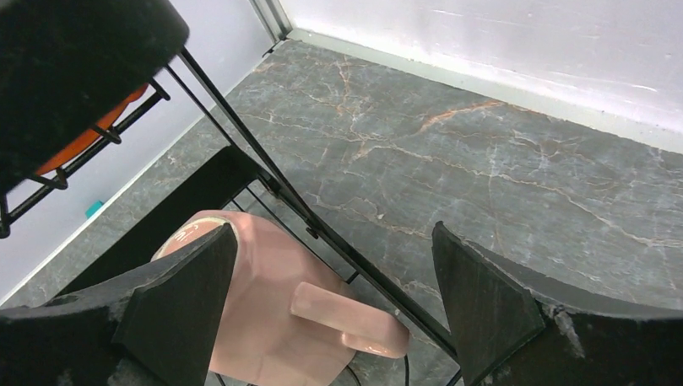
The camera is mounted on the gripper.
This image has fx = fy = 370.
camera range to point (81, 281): 28.8cm
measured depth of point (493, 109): 32.5cm
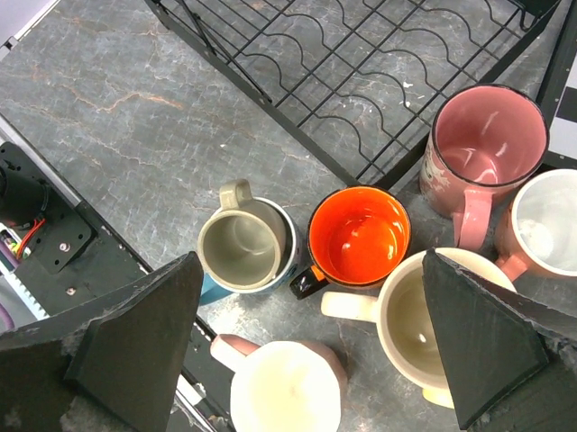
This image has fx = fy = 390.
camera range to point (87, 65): 55.5cm
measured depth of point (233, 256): 33.9cm
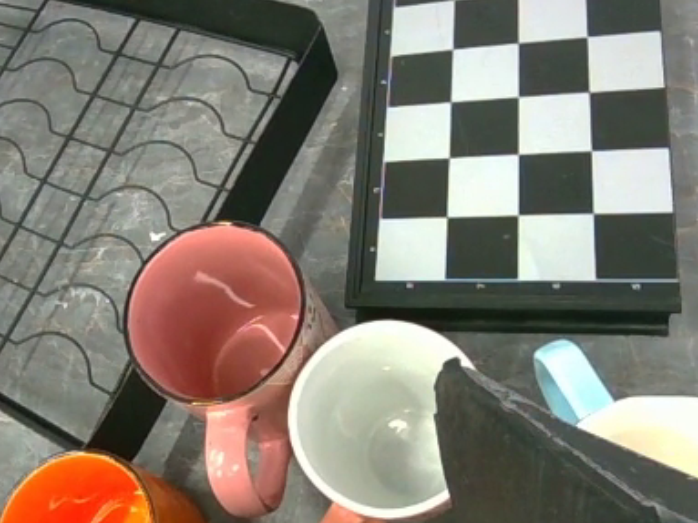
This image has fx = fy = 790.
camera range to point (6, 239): 50.5cm
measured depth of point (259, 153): 43.8cm
